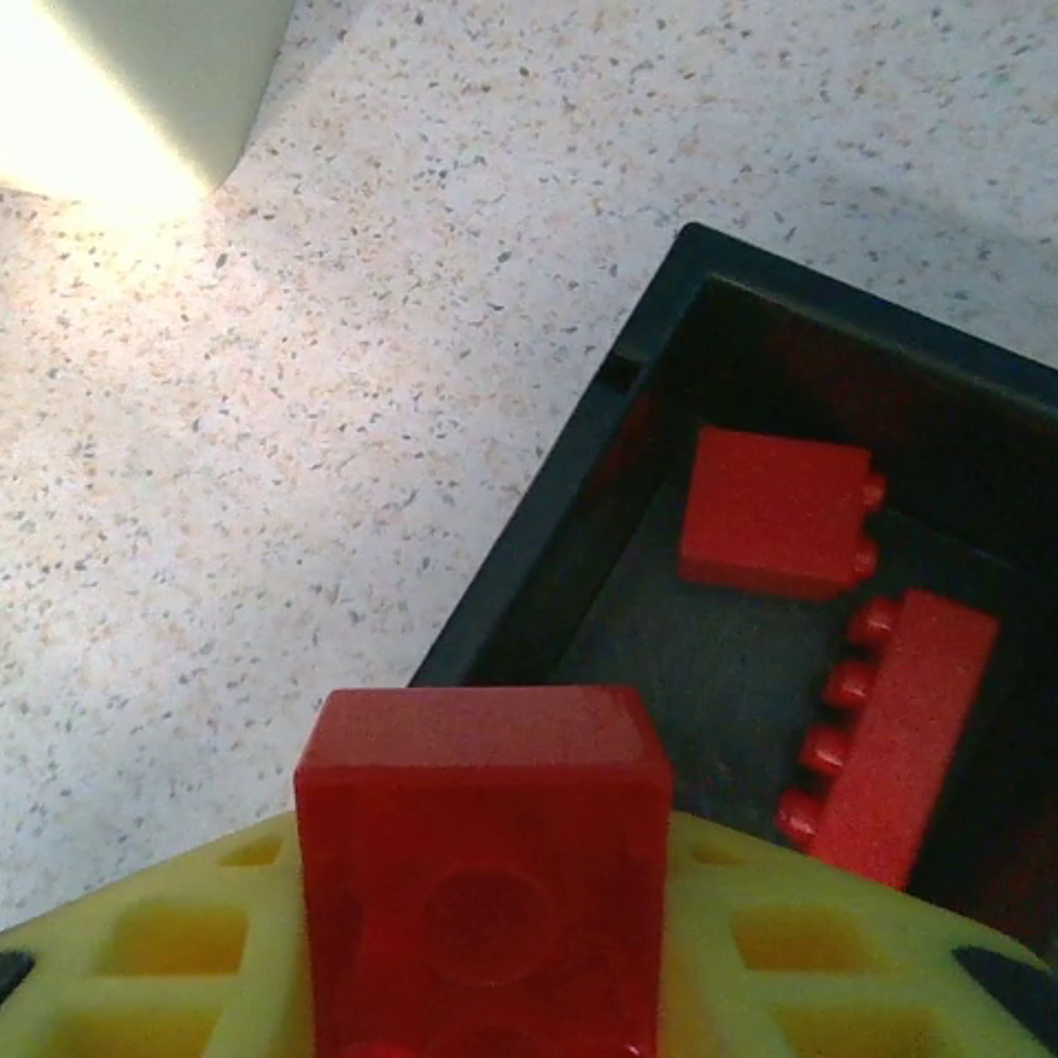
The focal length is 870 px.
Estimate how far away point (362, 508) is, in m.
0.26
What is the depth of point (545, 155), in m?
0.27
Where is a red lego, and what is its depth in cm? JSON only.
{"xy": [483, 827], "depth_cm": 6.6}
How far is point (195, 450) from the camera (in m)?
0.27
